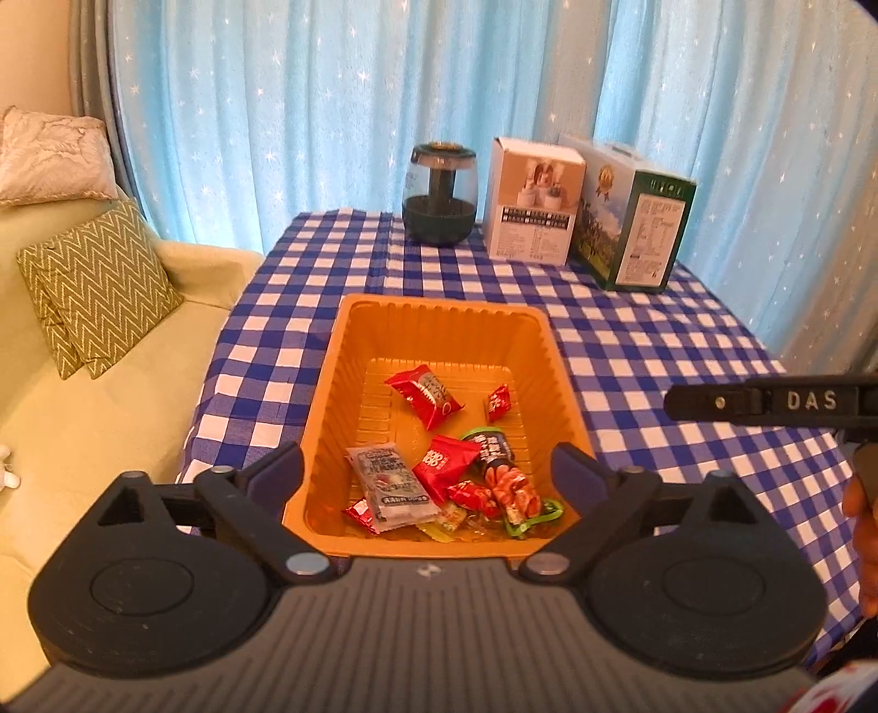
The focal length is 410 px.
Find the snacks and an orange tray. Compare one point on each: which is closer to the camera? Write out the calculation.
Snacks: pixel (439, 477), depth ≈ 30.7 cm
Orange tray: pixel (352, 351), depth ≈ 38.6 cm
Comparison: 30.7 < 38.6
Closer: snacks
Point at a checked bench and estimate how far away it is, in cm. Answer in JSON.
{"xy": [659, 351], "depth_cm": 49.3}
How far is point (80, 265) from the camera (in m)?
0.75
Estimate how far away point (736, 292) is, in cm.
86.2
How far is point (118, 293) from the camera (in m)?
0.85
